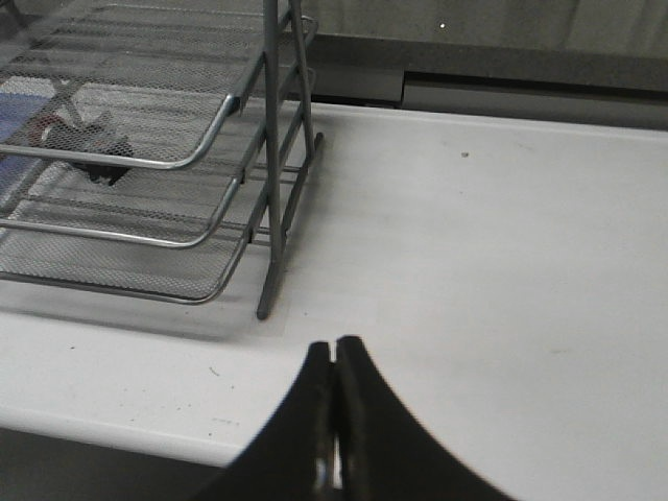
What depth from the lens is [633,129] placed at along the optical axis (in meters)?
0.648

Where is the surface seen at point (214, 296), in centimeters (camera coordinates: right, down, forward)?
(-8.9, 4.5, 39.3)

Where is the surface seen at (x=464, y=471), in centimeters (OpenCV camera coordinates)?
(1.7, 3.0, 6.6)

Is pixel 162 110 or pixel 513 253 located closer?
pixel 162 110

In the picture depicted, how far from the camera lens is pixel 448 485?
62 millimetres

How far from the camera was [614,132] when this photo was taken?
644mm

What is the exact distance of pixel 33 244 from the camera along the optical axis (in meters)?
0.489

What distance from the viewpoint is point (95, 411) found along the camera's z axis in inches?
14.81

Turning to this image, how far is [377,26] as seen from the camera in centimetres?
64.0

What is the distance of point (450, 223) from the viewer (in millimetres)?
526

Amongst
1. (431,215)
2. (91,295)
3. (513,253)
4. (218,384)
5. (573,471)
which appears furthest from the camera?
(431,215)

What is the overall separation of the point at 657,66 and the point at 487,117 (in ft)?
0.619

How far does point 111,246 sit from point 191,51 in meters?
0.194

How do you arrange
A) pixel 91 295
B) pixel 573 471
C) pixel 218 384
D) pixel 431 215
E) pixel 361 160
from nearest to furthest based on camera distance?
pixel 573 471 → pixel 218 384 → pixel 91 295 → pixel 431 215 → pixel 361 160

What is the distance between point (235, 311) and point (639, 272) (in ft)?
1.211

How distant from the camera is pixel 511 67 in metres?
0.613

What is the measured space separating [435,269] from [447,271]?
0.41 inches

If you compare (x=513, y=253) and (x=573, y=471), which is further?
(x=513, y=253)

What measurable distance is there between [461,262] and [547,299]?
0.080 meters

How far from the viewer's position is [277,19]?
37.2 cm

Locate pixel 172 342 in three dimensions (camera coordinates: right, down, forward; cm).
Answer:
(-12.8, 8.5, 41.9)

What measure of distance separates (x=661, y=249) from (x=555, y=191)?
11.5 centimetres

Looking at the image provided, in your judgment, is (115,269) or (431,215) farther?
(431,215)
